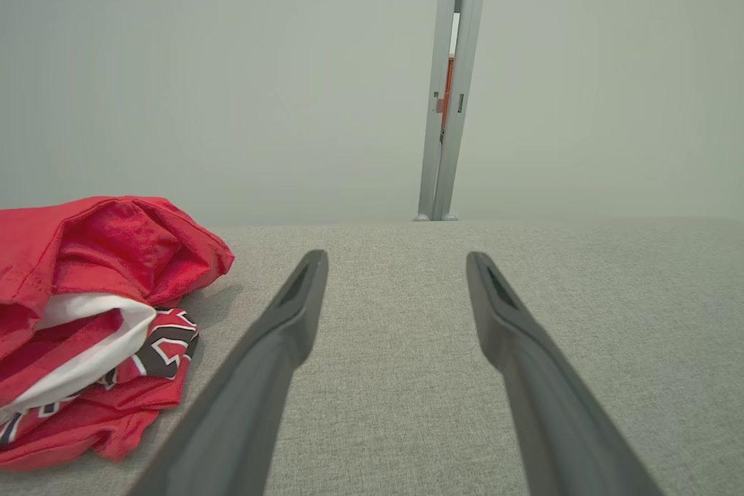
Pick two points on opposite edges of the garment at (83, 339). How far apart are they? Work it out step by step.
Physical size ≈ 14.4 cm
Edge pixels: (83, 199), (83, 452)
Size in the image = 452 - 199 = 253 px
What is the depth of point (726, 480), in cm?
19.3
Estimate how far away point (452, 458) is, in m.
0.199
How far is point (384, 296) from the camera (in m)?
0.314
